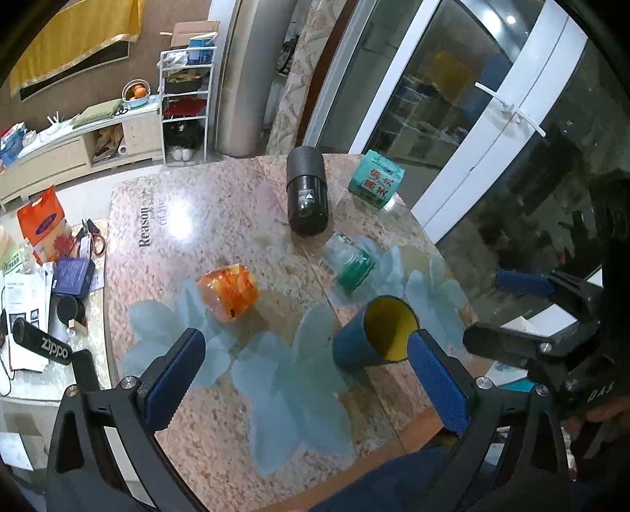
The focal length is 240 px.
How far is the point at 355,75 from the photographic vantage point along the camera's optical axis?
1247 millimetres

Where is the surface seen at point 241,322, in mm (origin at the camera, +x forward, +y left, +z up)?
(311, 93, -82)

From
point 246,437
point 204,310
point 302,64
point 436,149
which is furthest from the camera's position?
point 436,149

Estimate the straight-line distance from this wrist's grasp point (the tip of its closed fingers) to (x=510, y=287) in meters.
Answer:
0.181

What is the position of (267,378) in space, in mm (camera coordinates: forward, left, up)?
(281, 55, -150)

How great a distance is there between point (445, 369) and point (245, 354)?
266 mm

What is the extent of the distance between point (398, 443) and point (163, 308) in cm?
39.4

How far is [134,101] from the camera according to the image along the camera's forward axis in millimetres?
974

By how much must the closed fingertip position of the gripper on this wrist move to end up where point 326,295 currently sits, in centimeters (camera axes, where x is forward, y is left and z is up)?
(24.1, -2.6, -1.8)

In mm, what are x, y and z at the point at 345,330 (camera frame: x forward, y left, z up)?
(279, -43, -82)

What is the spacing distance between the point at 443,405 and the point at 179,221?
41.8 centimetres

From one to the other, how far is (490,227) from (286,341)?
138.1cm

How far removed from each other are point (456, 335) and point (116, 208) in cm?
70.1

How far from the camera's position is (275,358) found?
0.979 feet

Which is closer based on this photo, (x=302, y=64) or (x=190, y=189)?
(x=190, y=189)

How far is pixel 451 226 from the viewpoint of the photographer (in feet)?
2.566

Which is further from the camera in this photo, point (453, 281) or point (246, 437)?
point (453, 281)

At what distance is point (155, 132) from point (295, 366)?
167.0 centimetres

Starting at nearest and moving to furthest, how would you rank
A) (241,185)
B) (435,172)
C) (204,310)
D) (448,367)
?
(448,367), (204,310), (241,185), (435,172)

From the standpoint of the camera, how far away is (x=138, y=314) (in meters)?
0.267

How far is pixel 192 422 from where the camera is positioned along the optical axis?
220 mm

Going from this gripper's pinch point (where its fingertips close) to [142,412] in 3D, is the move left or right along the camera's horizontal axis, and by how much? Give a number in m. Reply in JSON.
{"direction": "left", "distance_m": 0.054}

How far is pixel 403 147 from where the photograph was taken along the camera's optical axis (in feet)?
7.224

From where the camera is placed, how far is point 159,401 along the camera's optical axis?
0.201 feet

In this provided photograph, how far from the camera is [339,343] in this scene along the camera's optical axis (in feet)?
0.971

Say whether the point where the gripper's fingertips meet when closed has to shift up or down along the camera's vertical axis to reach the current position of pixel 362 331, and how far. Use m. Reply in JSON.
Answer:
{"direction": "down", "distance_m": 0.035}
